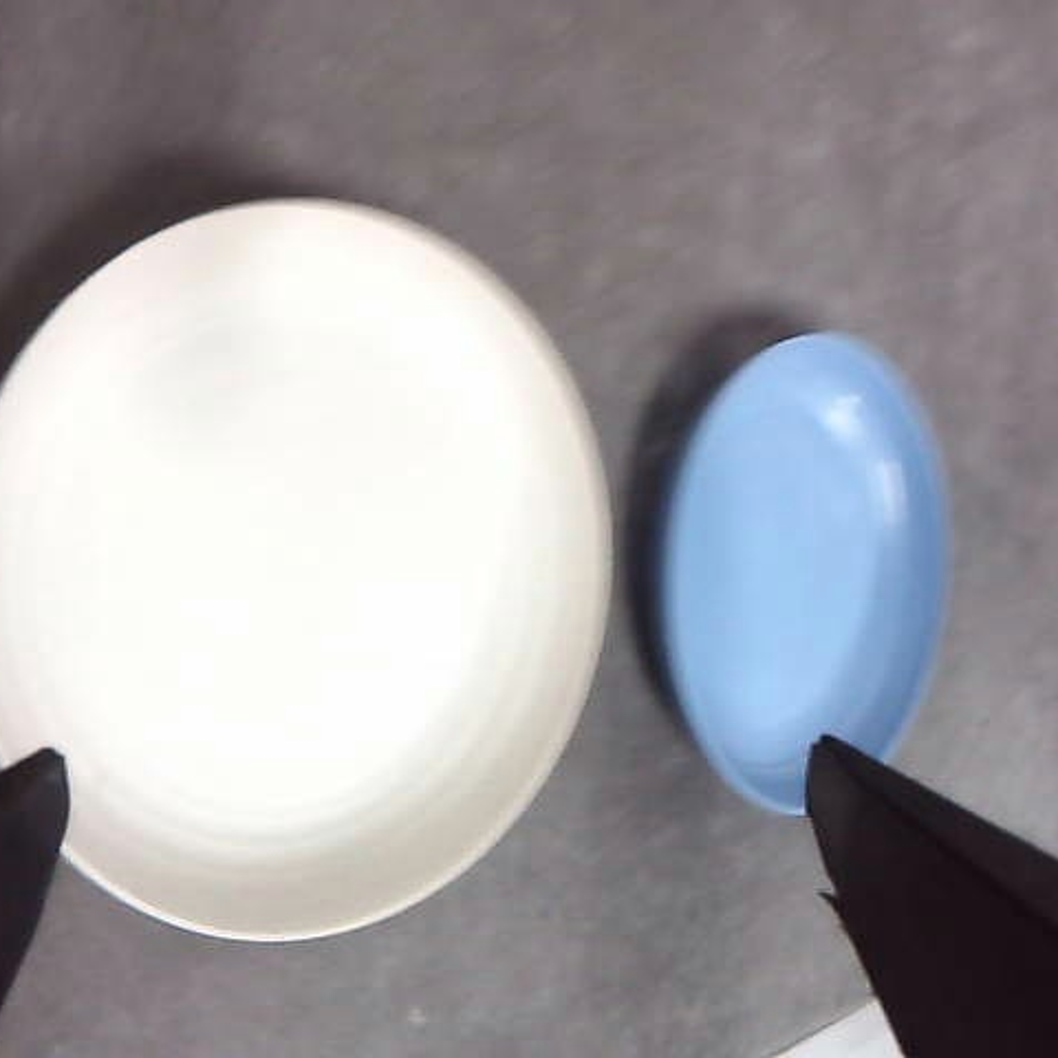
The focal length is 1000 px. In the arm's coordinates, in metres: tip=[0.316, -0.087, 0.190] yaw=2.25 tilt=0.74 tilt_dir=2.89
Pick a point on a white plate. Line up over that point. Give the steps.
White plate: at (283, 563)
Where the gripper would land: (62, 678)
Error right in the picture ~ 0.062 m
Error up in the picture ~ 0.031 m
Picture right, in the arm's axes = (cos(yaw), sin(yaw)) = (cos(2.25), sin(2.25)) = (-0.628, 0.778)
Picture up, in the arm's axes = (-sin(yaw), cos(yaw)) = (-0.778, -0.628)
Move = error right * picture right + error up * picture up = 0.062 * (-0.628, 0.778) + 0.031 * (-0.778, -0.628) = (-0.063, 0.029) m
Goal = tip + move = (0.316, -0.087) + (-0.063, 0.029) = (0.253, -0.058) m
Length of the move = sqrt((-0.063)**2 + 0.029**2) = 0.069 m
Lined up before the move (within 0.02 m)? 0.069 >= 0.02, so no
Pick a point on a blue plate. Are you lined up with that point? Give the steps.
Blue plate: at (805, 563)
Where the gripper would land: (62, 678)
Error right in the picture ~ 0.316 m
Error up in the picture ~ 0.034 m
Picture right, in the arm's axes = (cos(yaw), sin(yaw)) = (cos(2.25), sin(2.25)) = (-0.628, 0.778)
Picture up, in the arm's axes = (-sin(yaw), cos(yaw)) = (-0.778, -0.628)
Move = error right * picture right + error up * picture up = 0.316 * (-0.628, 0.778) + 0.034 * (-0.778, -0.628) = (-0.225, 0.224) m
Goal = tip + move = (0.316, -0.087) + (-0.225, 0.224) = (0.091, 0.137) m
Length of the move = sqrt((-0.225)**2 + 0.224**2) = 0.317 m
Lined up (within 0.02 m)? 0.317 >= 0.02, so no
